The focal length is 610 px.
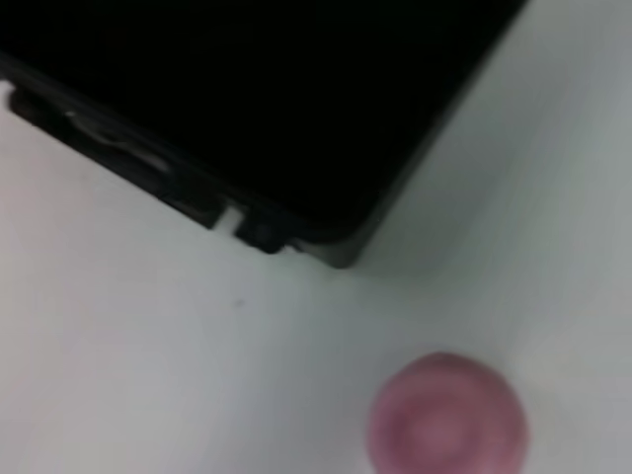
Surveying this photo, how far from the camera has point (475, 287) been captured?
30.3cm

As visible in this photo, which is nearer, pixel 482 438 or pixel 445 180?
pixel 482 438

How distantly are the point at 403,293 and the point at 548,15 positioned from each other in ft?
0.537

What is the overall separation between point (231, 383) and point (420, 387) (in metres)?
0.093

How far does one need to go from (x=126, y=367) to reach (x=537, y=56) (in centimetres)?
26.4

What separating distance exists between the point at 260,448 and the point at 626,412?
17.2cm

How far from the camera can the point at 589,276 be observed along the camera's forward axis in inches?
11.81

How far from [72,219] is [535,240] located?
0.794 feet

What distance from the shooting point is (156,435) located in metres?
0.306

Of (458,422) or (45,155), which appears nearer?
(458,422)

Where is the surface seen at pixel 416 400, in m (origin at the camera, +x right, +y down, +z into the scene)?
(0.052, 0.076, 0.276)

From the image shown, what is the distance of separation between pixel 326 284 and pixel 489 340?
83 millimetres

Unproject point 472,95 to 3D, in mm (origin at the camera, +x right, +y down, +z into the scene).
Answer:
(89, -70, 318)

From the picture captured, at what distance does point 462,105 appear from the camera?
0.317 metres

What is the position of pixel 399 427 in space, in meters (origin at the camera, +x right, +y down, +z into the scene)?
(0.044, 0.087, 0.273)

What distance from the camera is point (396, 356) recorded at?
300mm

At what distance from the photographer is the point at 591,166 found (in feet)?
1.013

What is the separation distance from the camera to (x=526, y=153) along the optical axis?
0.312 m

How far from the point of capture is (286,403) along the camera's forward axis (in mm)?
302

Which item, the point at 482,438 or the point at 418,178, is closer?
the point at 482,438

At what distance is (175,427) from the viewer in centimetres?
30.6
